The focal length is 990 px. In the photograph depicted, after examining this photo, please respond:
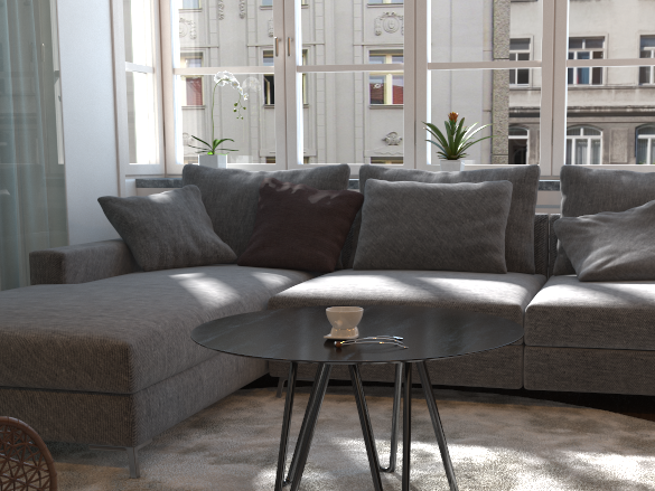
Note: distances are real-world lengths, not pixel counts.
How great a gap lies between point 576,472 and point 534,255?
1.68 m

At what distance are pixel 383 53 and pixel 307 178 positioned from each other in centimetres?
5859

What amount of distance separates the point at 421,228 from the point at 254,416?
1174 mm

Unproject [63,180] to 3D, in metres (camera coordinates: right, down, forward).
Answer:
(-1.17, -0.28, 4.56)

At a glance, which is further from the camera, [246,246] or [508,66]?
[508,66]

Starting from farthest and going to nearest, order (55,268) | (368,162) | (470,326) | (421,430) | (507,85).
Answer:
(368,162) → (507,85) → (55,268) → (421,430) → (470,326)

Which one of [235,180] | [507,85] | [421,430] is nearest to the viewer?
[421,430]

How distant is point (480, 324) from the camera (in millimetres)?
2567

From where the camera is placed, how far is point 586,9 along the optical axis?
57310 mm

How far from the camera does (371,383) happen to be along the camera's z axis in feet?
13.2

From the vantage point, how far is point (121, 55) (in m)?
5.02

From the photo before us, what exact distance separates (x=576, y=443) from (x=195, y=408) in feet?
3.98

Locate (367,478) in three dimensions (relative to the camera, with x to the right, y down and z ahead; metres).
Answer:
(0.11, 0.66, 2.76)

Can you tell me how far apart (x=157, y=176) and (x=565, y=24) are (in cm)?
226

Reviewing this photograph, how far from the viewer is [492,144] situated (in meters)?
59.4

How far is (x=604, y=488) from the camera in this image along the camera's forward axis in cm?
262

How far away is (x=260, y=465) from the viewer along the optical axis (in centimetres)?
291

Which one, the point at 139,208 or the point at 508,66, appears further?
the point at 508,66

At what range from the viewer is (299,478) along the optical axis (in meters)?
2.40

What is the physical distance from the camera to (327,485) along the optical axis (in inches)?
106

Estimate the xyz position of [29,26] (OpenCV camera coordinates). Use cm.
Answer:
(-123, -91, 432)

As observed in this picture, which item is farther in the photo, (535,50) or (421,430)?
(535,50)

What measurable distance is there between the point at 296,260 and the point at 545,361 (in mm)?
1301
